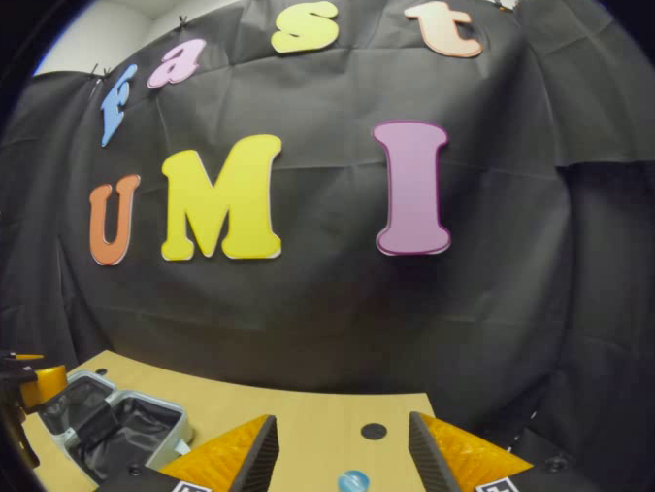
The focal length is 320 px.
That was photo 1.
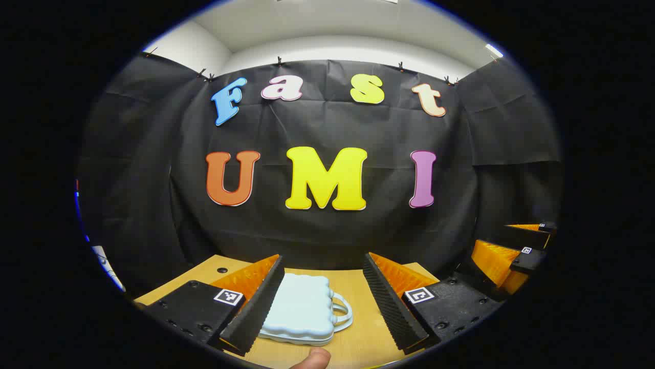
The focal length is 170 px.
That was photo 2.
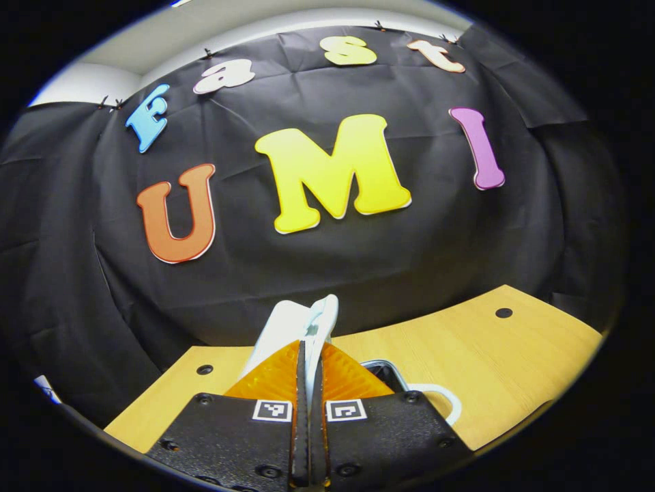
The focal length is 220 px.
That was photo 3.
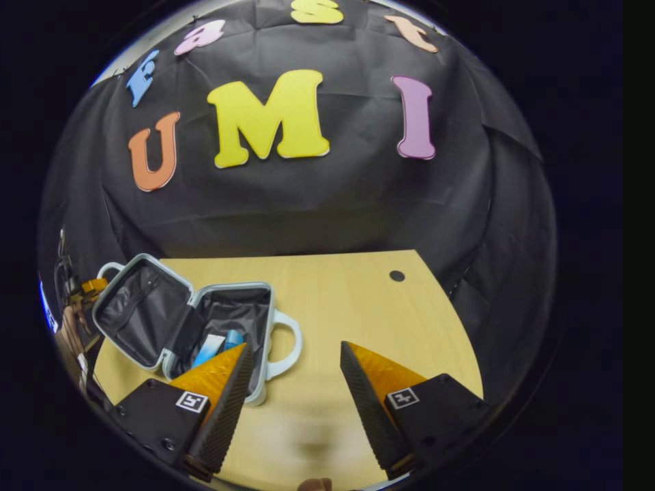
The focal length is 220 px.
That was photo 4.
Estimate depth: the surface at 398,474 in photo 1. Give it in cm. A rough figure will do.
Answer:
41 cm
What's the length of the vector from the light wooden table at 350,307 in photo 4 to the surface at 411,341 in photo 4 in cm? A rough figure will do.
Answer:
20 cm
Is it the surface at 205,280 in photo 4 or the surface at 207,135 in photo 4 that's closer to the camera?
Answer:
the surface at 207,135 in photo 4
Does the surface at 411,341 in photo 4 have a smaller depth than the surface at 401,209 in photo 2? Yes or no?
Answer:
yes
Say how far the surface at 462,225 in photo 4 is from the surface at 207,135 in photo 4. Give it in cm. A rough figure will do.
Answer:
99 cm
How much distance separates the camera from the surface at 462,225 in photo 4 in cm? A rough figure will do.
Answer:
79 cm
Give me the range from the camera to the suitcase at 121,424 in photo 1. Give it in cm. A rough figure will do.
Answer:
46 cm
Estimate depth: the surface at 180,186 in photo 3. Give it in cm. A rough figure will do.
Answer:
48 cm
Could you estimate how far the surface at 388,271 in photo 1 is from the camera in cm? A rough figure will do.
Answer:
68 cm
